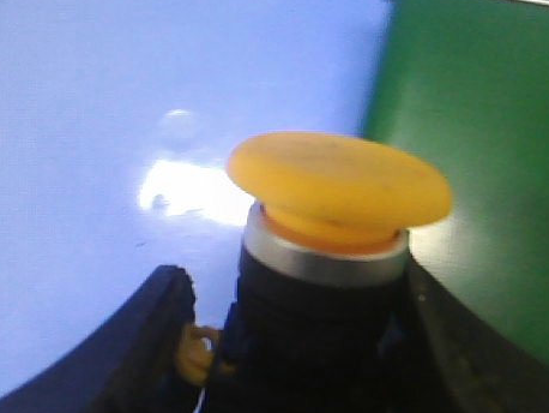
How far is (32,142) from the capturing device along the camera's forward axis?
0.239m

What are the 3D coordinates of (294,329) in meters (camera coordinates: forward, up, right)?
(0.101, -0.021, 0.003)

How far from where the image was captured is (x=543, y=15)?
0.525 feet

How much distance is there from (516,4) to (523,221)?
0.198ft

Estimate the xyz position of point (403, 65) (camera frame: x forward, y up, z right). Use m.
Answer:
(0.164, 0.040, 0.037)

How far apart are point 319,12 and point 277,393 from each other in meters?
0.168

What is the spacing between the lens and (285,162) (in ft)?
0.341

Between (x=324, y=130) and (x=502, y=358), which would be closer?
(x=502, y=358)

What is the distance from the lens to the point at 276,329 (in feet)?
0.336

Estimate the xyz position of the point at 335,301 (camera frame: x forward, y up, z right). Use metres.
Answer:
(0.099, -0.016, 0.010)

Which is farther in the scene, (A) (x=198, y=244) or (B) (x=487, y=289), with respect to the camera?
(A) (x=198, y=244)

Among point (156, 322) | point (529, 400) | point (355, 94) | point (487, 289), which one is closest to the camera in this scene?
point (529, 400)

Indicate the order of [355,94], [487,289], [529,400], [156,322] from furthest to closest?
[355,94]
[487,289]
[156,322]
[529,400]

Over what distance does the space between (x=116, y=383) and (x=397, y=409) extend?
0.173 ft

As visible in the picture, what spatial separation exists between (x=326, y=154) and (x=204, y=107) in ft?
0.438

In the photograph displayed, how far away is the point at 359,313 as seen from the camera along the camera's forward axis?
102 millimetres

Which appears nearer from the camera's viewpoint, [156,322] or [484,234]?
[156,322]

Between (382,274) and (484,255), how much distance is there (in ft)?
0.229

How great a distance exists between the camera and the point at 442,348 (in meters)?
0.089

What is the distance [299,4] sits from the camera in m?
0.231

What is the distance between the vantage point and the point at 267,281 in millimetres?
102

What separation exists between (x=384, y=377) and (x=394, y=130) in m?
0.076

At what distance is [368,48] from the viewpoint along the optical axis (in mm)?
230
